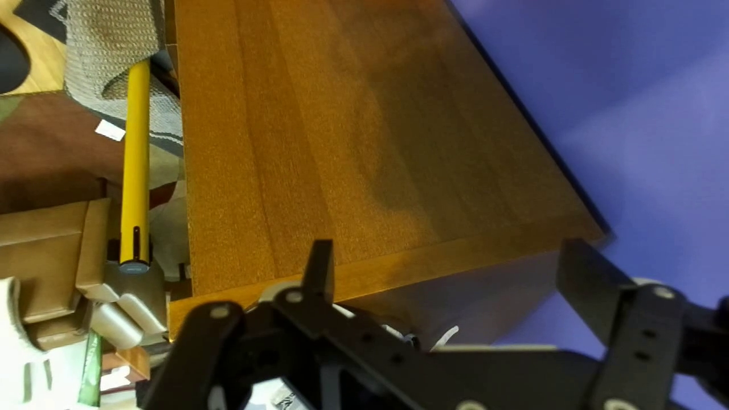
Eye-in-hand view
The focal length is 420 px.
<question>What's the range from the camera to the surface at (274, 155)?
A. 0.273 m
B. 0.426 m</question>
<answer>B.</answer>
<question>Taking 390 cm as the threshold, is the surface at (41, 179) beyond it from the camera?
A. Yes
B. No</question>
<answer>B.</answer>
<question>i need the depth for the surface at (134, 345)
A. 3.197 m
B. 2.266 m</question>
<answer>B.</answer>
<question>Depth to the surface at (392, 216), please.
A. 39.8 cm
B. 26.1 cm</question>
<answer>A.</answer>
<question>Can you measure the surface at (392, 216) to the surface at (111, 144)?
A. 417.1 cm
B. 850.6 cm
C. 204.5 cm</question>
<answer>C.</answer>
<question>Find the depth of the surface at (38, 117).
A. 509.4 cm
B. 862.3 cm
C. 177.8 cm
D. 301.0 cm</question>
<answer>C.</answer>
